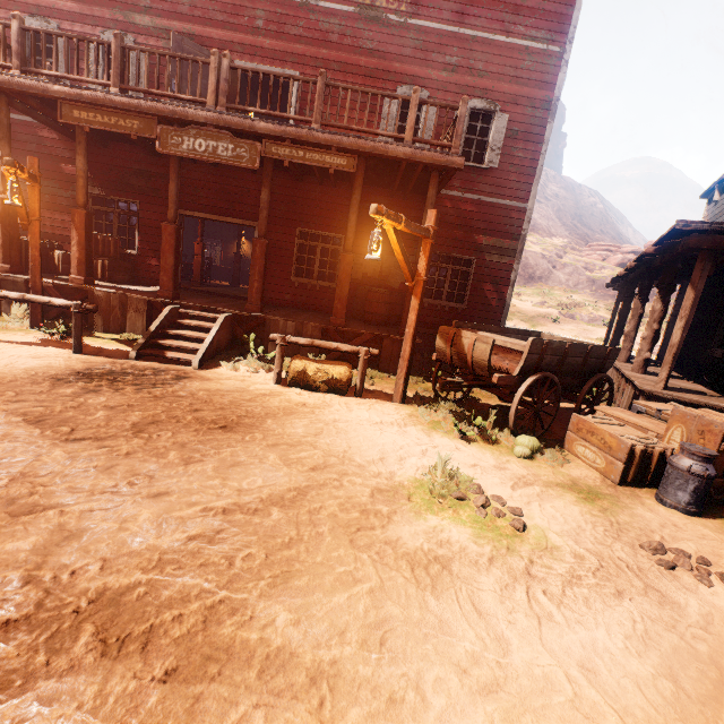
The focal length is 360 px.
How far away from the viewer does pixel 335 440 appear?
4.69 metres

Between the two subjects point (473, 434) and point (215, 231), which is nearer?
point (473, 434)

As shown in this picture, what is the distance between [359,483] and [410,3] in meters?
12.3

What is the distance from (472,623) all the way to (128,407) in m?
4.51

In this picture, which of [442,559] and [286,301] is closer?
[442,559]

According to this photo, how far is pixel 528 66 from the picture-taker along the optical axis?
9883 millimetres

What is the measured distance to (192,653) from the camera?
1.88 metres

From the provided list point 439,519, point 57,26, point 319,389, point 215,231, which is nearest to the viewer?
point 439,519

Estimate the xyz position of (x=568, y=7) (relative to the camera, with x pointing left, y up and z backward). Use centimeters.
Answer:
(-549, 943, -962)

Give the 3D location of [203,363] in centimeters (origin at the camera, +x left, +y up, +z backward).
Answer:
(306, -3, -697)

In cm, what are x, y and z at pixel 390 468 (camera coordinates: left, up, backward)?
(-33, -123, -418)

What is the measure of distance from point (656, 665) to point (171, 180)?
1008 cm

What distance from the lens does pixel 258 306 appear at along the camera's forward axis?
330 inches

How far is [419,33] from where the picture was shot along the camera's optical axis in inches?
382

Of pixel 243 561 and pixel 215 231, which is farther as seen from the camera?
pixel 215 231

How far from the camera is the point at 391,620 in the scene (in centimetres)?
225

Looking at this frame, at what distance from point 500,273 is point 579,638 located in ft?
33.3

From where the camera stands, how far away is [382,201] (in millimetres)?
10555

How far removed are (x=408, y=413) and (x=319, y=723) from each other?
15.4 feet

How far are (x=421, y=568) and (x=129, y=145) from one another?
1281 cm

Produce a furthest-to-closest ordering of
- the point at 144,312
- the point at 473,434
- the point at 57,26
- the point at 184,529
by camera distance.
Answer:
the point at 57,26 → the point at 144,312 → the point at 473,434 → the point at 184,529

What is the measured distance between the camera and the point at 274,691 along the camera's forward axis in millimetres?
1768

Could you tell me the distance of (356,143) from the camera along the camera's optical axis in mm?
7270
